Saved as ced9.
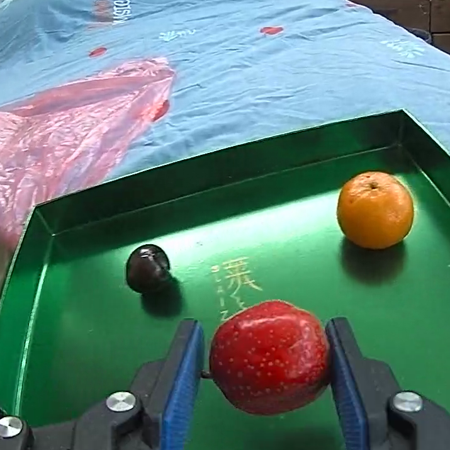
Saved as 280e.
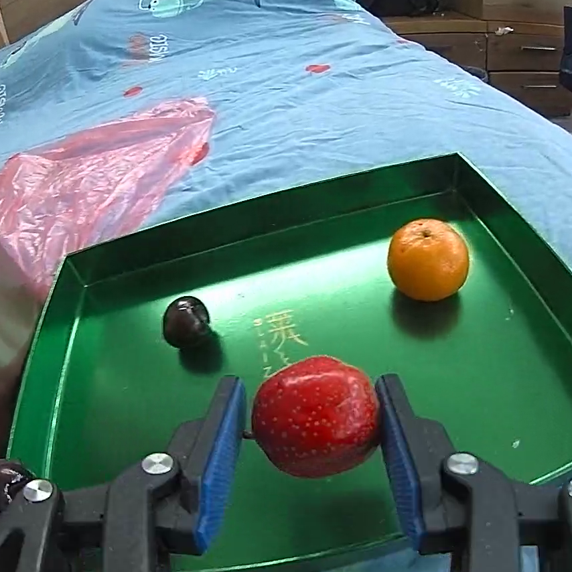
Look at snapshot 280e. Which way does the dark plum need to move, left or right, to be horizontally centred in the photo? right
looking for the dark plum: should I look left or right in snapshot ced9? left
